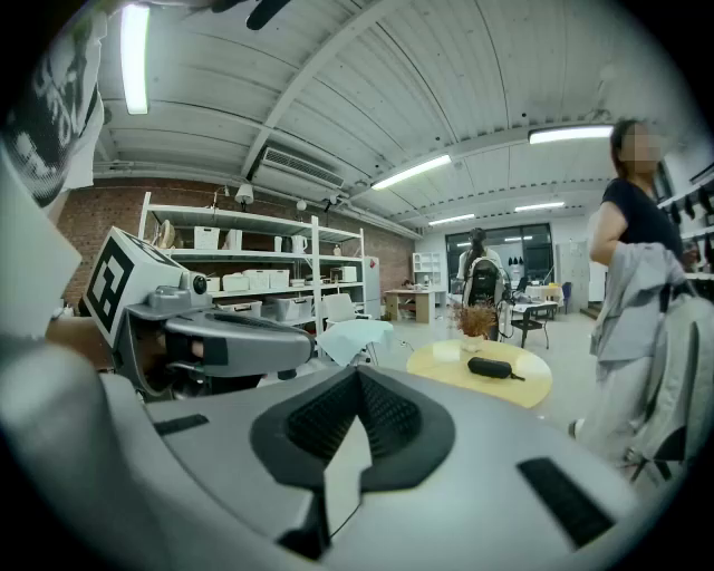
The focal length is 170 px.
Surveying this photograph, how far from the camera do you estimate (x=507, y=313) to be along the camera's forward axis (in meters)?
1.474

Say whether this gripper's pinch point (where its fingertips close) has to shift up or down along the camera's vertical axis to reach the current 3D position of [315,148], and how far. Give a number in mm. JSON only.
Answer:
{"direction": "up", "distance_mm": 1780}

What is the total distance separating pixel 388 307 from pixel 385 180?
301.9 cm

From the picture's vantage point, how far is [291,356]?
0.112m

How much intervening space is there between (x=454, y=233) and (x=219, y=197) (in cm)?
607.7

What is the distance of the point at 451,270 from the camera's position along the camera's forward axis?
17.003ft

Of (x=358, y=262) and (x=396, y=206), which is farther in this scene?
(x=396, y=206)

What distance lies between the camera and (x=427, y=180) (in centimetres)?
273.9

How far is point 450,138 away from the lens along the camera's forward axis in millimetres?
1651

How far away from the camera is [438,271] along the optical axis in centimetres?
518.7

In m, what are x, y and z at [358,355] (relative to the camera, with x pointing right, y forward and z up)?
(0.032, 2.225, -1.024)

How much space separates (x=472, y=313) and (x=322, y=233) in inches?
92.20

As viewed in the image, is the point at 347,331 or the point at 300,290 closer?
the point at 347,331

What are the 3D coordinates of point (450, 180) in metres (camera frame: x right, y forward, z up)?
(1.776, 2.666, 1.926)

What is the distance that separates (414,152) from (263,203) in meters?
2.417

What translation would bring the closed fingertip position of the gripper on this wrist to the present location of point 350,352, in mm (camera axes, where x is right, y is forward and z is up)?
(-34, 1094, -481)

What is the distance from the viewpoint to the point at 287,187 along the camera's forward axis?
2.330m

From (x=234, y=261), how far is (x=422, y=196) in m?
3.826

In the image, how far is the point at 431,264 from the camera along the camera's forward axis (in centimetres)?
526.8

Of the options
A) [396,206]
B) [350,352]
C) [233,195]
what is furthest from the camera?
[396,206]

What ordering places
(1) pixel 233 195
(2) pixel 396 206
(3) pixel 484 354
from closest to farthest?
(3) pixel 484 354
(1) pixel 233 195
(2) pixel 396 206

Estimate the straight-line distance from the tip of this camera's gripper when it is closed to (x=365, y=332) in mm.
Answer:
1268

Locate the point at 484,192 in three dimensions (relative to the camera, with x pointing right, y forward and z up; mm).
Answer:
(2814, 2908, 1960)

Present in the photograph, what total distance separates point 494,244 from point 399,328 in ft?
13.216

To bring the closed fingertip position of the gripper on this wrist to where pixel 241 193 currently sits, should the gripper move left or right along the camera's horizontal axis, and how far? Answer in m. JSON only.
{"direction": "left", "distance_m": 1.283}

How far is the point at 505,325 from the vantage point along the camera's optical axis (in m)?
1.480

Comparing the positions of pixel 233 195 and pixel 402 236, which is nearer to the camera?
pixel 233 195
